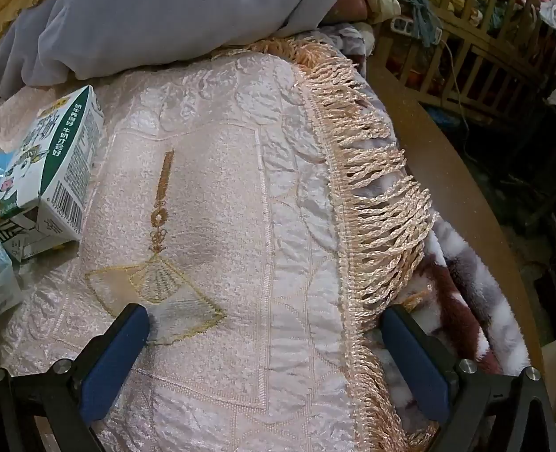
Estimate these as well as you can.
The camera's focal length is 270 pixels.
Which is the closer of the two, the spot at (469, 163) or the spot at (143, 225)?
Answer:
spot at (143, 225)
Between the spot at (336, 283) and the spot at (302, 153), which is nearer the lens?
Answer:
spot at (336, 283)
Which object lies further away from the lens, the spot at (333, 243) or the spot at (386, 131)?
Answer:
spot at (386, 131)
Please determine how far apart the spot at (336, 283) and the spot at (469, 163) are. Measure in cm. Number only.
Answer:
118.6
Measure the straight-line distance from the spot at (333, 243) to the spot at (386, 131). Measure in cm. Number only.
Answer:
8.5
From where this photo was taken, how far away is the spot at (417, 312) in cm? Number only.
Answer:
9.7
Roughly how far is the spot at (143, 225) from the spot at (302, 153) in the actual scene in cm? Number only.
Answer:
8.0
